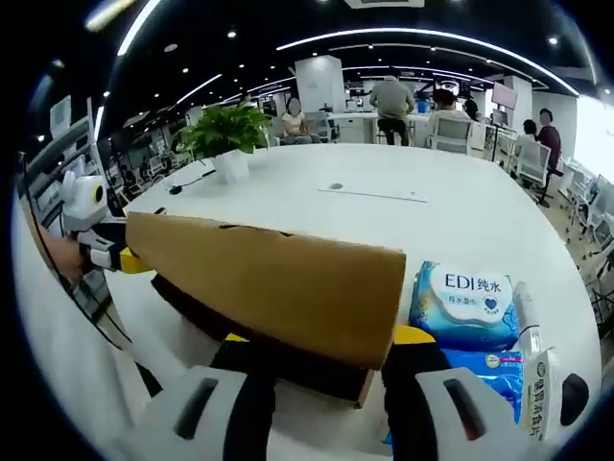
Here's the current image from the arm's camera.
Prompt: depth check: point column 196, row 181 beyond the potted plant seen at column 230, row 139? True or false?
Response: True.

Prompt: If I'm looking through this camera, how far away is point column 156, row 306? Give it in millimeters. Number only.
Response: 264

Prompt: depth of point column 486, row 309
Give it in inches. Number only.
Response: 5.5

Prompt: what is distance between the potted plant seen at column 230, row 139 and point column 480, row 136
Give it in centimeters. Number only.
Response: 508.4

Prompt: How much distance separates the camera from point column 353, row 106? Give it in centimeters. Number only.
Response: 470.3

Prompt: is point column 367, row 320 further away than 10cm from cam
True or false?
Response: False.

